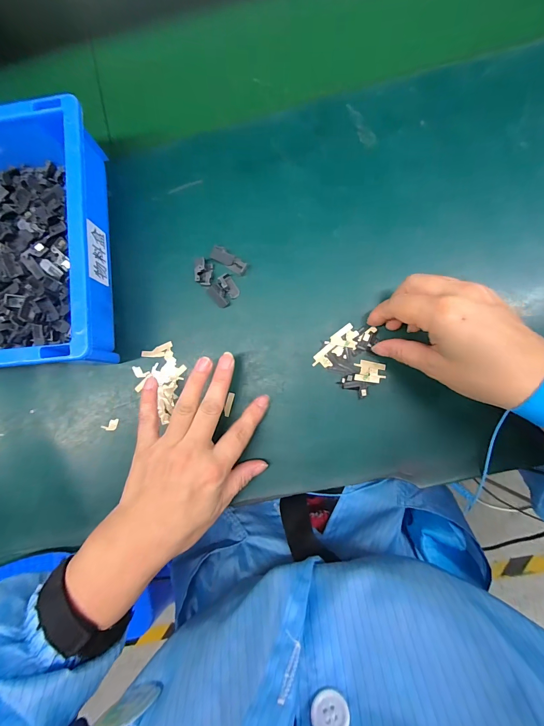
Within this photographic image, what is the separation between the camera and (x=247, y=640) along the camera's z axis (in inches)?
7.84

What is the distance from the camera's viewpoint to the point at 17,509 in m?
0.309

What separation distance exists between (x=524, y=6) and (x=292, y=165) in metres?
0.314

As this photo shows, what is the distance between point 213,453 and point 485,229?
1.000 ft

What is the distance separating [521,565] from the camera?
916 millimetres

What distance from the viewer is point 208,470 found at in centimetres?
24.1

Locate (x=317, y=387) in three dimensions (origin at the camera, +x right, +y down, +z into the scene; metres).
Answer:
(0.041, 0.022, 0.287)

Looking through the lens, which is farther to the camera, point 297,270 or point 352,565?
point 297,270

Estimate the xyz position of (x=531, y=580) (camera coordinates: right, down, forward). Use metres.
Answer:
(0.730, 0.609, 0.893)

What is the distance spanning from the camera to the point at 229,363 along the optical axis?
0.264 meters

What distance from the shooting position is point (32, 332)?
0.275m

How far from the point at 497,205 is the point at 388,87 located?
14.6cm

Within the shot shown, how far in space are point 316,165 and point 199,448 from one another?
27.0 centimetres

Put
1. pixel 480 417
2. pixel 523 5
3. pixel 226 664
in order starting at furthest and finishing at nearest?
pixel 523 5, pixel 480 417, pixel 226 664

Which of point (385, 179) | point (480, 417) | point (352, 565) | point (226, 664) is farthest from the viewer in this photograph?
point (385, 179)

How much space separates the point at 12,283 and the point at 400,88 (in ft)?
1.271

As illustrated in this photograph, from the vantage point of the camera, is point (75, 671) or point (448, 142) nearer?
point (75, 671)

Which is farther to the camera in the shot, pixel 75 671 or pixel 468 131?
pixel 468 131

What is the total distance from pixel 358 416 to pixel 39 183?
0.359 m

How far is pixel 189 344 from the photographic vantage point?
0.298 meters

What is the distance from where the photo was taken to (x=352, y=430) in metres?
0.286

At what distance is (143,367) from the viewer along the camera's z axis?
0.983ft

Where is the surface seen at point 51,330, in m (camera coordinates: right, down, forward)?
(-0.194, -0.029, 0.281)
